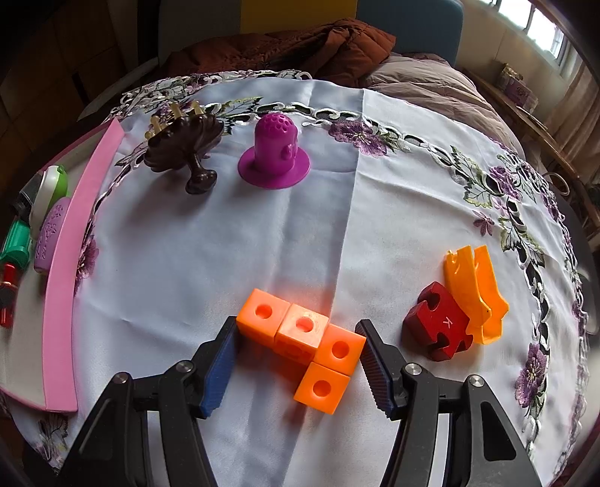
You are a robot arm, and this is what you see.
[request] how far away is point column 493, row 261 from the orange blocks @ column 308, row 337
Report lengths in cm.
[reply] 17.6 cm
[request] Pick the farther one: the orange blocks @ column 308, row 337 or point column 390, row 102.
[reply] Point column 390, row 102 is more distant.
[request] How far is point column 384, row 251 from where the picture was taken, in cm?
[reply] Somewhere near 14.4 cm.
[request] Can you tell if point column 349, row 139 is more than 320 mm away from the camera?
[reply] no
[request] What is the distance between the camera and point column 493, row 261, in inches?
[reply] Its depth is about 5.8 in.
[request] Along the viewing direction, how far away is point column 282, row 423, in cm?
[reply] Roughly 9.7 cm from the viewpoint.
